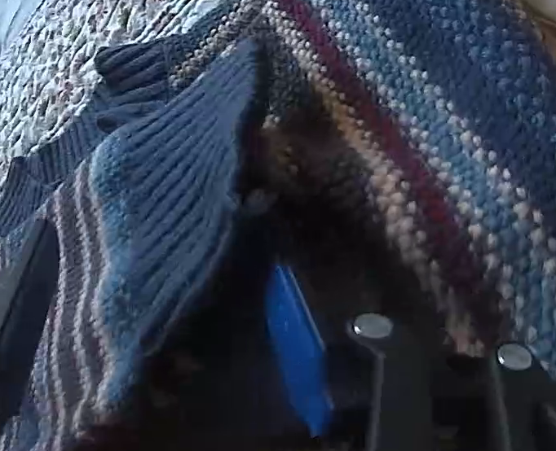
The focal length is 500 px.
Input: Figure out whether the surface at (335, 358) or the surface at (440, 147) is nearer the camera.
Output: The surface at (335, 358), it seems.
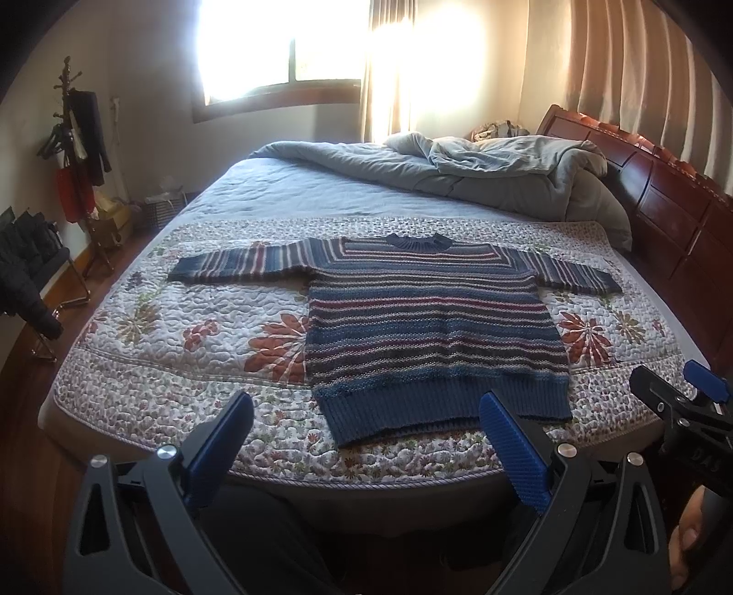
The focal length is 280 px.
Input: Figure out whether the surface at (447, 426) or the surface at (525, 425) is nearer the camera.
Output: The surface at (525, 425), it seems.
